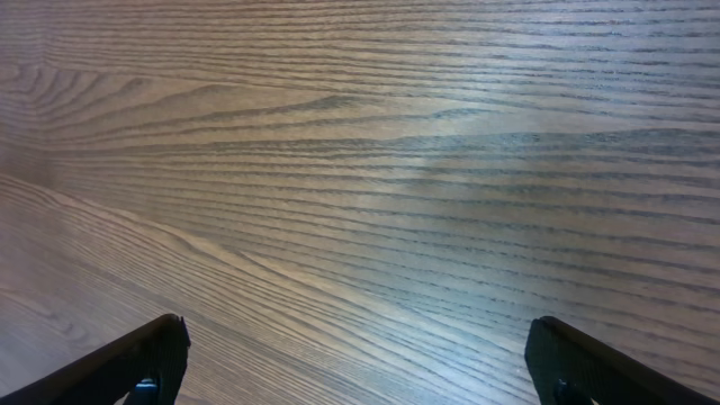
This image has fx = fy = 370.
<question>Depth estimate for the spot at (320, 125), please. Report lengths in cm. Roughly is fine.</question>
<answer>22cm</answer>
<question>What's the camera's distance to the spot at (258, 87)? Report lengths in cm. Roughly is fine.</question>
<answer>24cm</answer>
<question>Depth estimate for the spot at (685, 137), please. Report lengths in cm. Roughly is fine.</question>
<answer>15cm</answer>
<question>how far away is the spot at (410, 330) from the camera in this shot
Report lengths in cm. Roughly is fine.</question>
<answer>23cm</answer>
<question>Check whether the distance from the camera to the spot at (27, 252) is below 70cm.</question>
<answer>yes</answer>
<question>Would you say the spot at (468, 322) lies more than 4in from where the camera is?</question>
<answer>yes</answer>
